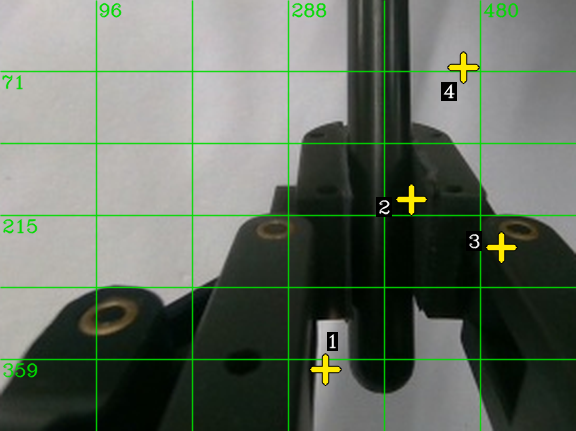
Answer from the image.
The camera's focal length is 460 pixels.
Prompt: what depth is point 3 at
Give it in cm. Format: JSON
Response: {"value_cm": 7.0}

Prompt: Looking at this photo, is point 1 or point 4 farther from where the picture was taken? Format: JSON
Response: {"value": "point 4"}

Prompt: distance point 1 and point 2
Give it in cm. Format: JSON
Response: {"value_cm": 7.1}

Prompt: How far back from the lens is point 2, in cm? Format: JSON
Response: {"value_cm": 9.3}

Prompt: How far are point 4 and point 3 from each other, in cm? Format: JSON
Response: {"value_cm": 12.7}

